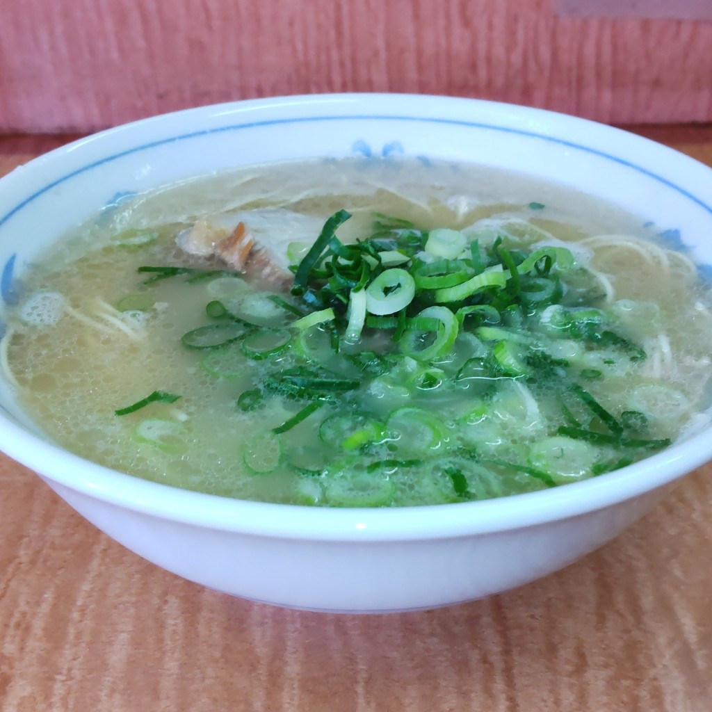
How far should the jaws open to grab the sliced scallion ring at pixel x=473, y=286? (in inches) 0.2 in, roughly.
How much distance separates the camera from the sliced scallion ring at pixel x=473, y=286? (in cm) It's roughly 30.9 cm from the lens.
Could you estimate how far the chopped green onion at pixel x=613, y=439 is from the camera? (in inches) 10.9 in from the camera.
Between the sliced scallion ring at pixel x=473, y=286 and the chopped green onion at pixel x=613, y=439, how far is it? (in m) About 0.061 m, straight-line.
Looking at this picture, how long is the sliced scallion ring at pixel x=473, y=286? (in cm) 2.2 cm end to end.
